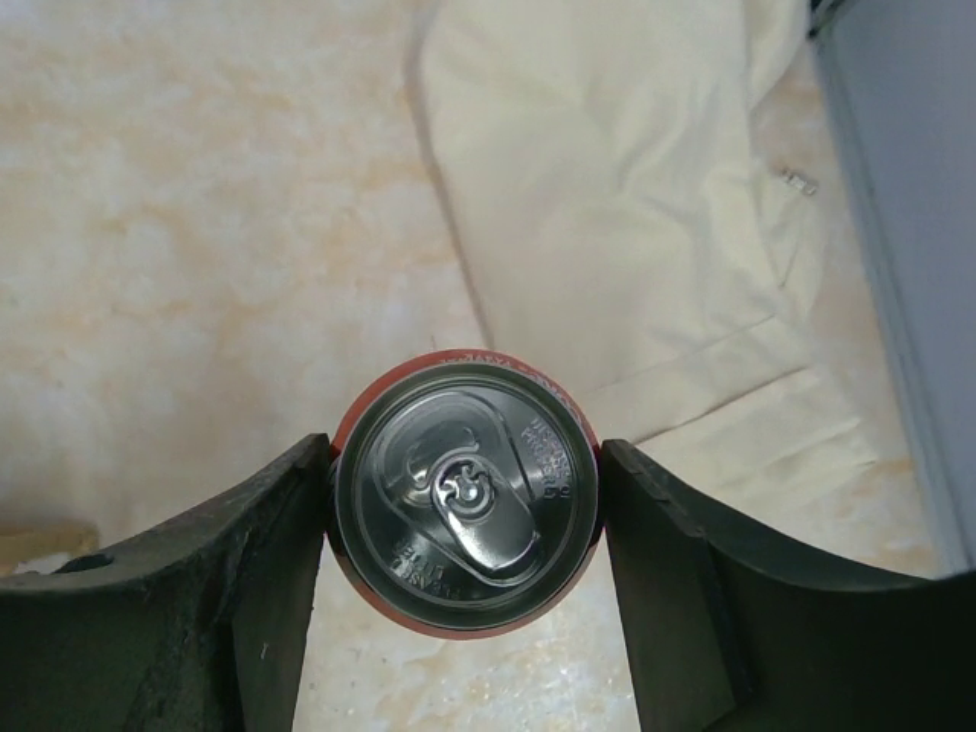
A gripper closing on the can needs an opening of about 5.7 cm.
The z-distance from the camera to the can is 12.5 cm.
